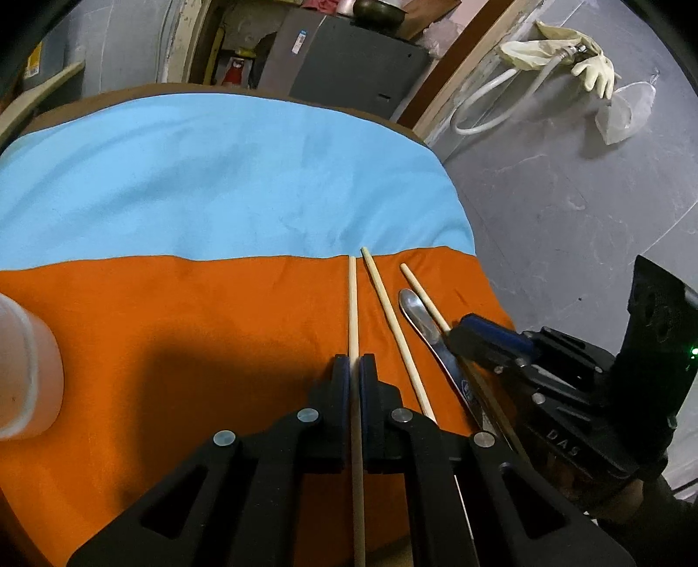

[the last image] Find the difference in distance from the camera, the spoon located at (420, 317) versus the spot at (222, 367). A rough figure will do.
7 centimeters.
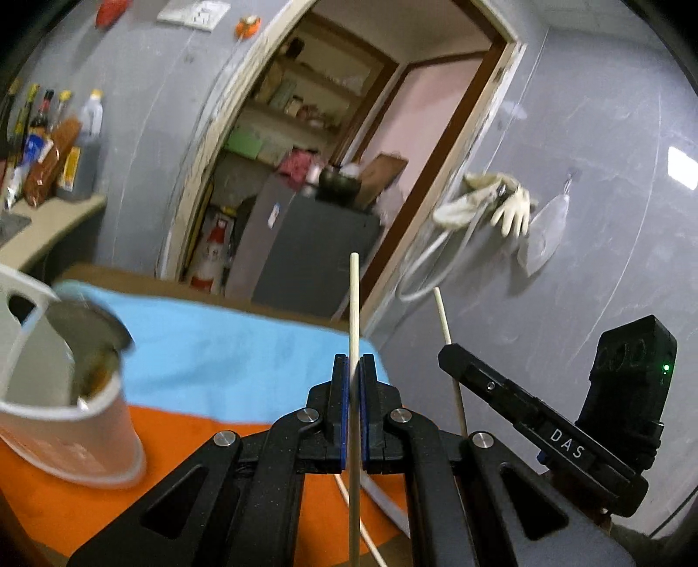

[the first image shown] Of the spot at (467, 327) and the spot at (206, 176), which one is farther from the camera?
The spot at (467, 327) is the farther one.
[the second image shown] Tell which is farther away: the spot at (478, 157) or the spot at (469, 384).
The spot at (478, 157) is deeper.
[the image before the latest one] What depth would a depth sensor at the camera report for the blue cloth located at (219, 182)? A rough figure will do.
13 centimeters from the camera.
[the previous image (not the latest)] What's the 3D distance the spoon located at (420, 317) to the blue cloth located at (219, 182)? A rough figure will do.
About 15 centimeters, straight-line.
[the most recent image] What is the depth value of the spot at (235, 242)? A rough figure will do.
I'd say 153 centimeters.
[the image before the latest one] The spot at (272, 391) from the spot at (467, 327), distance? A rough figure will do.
Straight line: 12 centimeters.
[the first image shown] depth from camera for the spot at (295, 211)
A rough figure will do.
Roughly 15 centimeters from the viewpoint.
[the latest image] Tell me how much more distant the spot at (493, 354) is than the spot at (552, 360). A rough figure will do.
15 centimeters, approximately.
